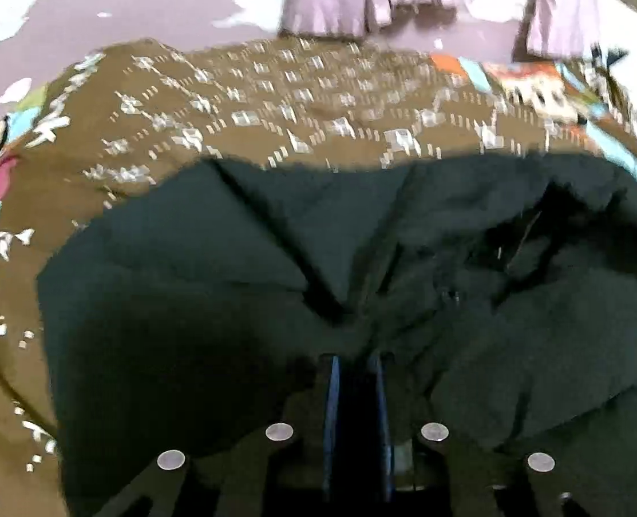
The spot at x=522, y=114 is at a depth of 14.1 inches.
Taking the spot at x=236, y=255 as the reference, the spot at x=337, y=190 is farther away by 1.3 inches.
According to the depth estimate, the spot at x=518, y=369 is 4.7 inches from the camera.
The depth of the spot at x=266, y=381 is 4.8 inches.
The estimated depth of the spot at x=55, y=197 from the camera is 10.8 inches.
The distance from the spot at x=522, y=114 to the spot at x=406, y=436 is 16.9 inches.
